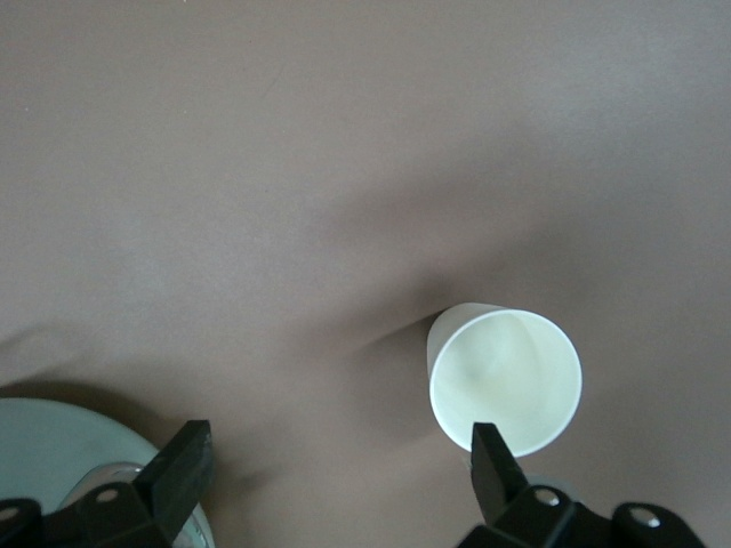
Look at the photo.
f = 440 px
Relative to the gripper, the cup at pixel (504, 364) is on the right.
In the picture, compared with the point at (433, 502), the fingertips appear higher.
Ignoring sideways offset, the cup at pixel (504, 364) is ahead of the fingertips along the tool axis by 128 millimeters.
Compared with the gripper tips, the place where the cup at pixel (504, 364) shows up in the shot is higher.
